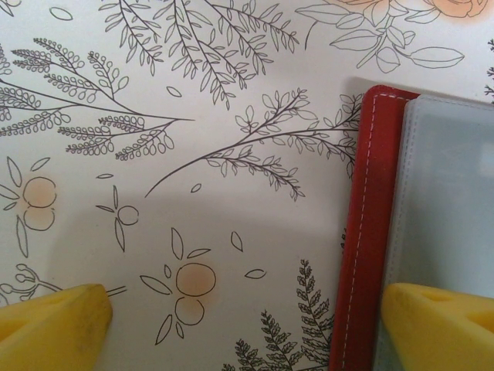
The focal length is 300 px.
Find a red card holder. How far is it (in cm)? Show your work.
Position in the image: (383, 104)
Opposite edges: (346, 226), (387, 233)
Size in pixels = √((387 − 346)² + (233 − 226)²) = 42 px
Actual size ≈ 1.3 cm
Depth = focal length × actual size / size in pixels = 300 × 1.3 / 42 = 9.3 cm
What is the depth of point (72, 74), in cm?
10.1
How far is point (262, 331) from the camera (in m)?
0.098
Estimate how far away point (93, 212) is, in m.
0.098
